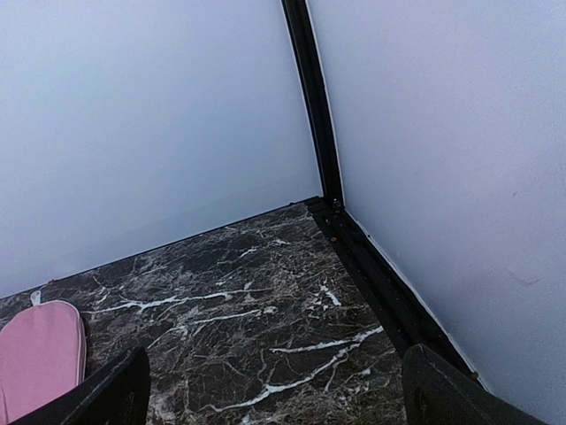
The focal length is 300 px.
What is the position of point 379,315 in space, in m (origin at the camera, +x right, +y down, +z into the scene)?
(0.111, 0.109, 0.296)

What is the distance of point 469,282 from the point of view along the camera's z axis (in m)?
0.239

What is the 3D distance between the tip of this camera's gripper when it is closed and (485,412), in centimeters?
6.7

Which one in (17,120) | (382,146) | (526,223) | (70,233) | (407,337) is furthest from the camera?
(70,233)

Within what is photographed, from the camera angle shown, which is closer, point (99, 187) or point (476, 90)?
point (476, 90)

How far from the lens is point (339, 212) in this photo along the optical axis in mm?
535

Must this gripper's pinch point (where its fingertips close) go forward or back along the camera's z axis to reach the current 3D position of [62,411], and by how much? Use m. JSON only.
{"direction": "back", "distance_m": 0.042}

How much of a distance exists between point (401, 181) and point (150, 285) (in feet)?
1.251

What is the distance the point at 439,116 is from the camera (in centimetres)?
22.3

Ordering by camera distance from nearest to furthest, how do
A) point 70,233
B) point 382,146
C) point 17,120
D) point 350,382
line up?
point 350,382 < point 382,146 < point 17,120 < point 70,233

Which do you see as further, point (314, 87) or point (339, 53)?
point (314, 87)

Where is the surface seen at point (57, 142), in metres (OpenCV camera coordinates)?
(-0.381, -0.124, 0.426)

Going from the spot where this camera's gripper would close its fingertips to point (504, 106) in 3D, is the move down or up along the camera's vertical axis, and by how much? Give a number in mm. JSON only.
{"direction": "up", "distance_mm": 121}

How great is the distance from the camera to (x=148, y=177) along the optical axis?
0.496m

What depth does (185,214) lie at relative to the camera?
0.542 metres

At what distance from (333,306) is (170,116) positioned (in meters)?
0.379

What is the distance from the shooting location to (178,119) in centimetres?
46.5

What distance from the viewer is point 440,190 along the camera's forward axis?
253 mm

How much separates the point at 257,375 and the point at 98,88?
1.550 feet

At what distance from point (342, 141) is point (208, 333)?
345 millimetres

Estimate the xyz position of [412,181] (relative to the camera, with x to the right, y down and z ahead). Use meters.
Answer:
(0.147, -0.034, 0.302)

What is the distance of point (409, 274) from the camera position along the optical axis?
366 mm

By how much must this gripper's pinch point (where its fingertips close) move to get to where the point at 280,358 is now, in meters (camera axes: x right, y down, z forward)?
(0.006, 0.094, 0.189)

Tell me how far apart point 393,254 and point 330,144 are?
219 mm

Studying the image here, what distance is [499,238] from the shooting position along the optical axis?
0.189 meters

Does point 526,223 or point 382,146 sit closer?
point 526,223

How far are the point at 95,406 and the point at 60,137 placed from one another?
0.521 meters
